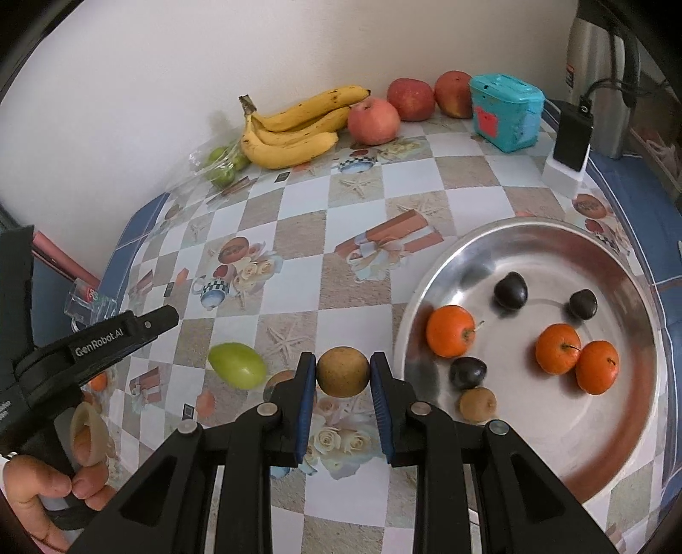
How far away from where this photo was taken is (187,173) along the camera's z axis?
1.467 feet

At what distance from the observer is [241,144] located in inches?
14.27

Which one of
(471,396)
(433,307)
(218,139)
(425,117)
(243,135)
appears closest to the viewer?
(471,396)

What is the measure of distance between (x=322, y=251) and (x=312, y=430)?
170 millimetres

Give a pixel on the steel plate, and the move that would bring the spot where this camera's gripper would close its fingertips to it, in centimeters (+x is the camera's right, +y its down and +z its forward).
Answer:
(426, 276), offset (6.1, -4.8, 5.1)

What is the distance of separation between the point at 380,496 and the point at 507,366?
5.27 inches

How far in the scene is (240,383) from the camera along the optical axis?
8.01 inches

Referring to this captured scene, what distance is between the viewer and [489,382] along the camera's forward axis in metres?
0.160

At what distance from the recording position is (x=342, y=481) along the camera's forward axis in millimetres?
162

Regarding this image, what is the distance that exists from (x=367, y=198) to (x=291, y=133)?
0.209m

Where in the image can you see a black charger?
(571, 136)

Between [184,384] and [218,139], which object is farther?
[218,139]

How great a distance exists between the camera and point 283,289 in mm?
261

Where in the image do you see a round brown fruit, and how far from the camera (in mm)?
(343, 371), 111 mm

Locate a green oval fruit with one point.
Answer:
(237, 365)

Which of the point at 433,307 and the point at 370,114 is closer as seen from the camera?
the point at 433,307

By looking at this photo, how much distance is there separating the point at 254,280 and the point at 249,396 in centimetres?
12.7

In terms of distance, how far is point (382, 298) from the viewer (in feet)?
0.720

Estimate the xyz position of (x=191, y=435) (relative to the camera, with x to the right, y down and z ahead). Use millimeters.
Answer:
(-45, 43, 61)

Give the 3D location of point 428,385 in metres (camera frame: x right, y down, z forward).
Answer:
(0.062, 0.065, 0.168)

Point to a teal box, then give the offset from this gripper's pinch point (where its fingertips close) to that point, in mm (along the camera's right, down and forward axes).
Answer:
(507, 110), offset (185, -238, 61)

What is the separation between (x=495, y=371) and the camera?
16.2 cm

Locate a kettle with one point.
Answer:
[587, 53]
